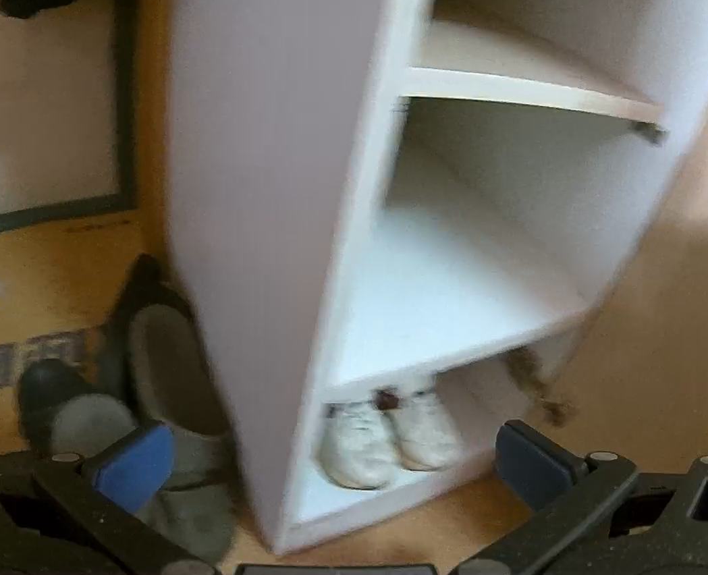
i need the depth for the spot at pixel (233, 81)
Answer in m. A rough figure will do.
0.32
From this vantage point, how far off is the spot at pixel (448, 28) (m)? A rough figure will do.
0.31
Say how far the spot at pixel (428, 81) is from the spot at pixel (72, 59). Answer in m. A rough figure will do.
0.71
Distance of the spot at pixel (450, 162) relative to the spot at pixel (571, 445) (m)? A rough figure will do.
0.32
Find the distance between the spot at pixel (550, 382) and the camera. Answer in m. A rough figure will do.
0.47
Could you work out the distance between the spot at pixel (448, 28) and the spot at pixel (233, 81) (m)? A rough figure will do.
0.15
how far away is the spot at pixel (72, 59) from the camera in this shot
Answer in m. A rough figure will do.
0.66
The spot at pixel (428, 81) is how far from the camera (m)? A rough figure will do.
0.22
